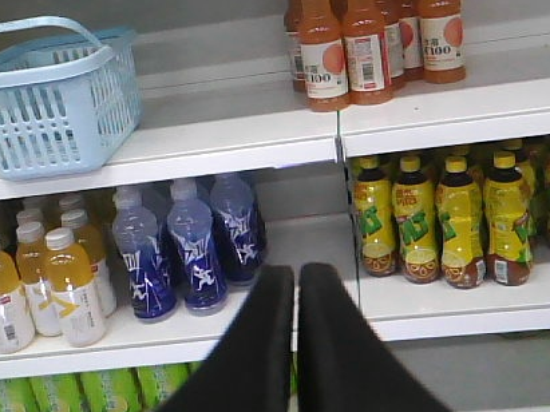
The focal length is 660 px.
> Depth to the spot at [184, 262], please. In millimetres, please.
Somewhere near 1057 millimeters.
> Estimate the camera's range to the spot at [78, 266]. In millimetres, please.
Approximately 1023 millimeters.
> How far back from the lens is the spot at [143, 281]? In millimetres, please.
About 1069 millimeters.
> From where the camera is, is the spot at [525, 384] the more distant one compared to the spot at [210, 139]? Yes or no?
yes
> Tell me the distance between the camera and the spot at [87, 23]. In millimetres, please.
Maybe 1197 millimeters.
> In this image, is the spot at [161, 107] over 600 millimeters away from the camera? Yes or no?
yes
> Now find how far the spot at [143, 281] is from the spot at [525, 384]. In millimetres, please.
678 millimeters
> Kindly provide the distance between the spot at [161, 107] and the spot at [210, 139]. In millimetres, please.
Somewhere around 238 millimeters.
